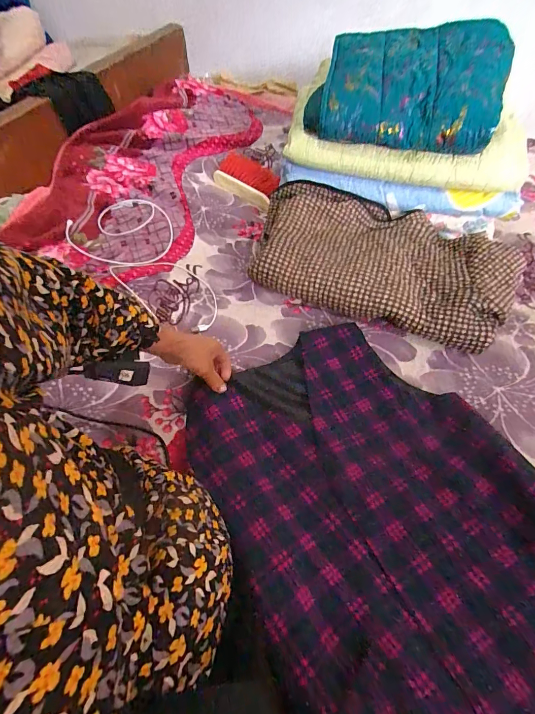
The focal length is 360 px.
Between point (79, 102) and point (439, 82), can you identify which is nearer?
point (439, 82)

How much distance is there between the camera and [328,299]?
658mm

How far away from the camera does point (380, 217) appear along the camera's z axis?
0.778 metres

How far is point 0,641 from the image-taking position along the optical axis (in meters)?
0.136

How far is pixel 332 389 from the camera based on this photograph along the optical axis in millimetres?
592

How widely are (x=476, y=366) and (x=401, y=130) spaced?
0.451 m

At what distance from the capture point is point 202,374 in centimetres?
52.0

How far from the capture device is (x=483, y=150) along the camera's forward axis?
2.259 ft

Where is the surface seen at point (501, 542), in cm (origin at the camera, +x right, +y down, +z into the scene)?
(28.6, 22.6, 43.9)

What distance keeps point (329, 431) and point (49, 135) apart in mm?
990

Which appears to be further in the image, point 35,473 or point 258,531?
point 258,531

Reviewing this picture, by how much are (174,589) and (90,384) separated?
15.49 inches

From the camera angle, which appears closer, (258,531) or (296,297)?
(258,531)

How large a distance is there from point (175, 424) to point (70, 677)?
16.18 inches

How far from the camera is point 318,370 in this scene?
61.2 cm

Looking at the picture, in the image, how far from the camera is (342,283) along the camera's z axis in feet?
2.101

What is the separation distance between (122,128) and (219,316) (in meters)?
0.617

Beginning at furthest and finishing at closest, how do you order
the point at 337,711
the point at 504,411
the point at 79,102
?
1. the point at 79,102
2. the point at 504,411
3. the point at 337,711

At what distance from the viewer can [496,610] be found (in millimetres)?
404

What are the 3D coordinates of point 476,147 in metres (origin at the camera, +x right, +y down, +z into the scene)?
(0.389, -0.390, 0.668)

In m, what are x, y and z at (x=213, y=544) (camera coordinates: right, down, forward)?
(-0.048, 0.167, 0.320)

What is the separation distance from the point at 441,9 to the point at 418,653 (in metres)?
1.501

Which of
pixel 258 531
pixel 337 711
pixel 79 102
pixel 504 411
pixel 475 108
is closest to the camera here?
pixel 337 711
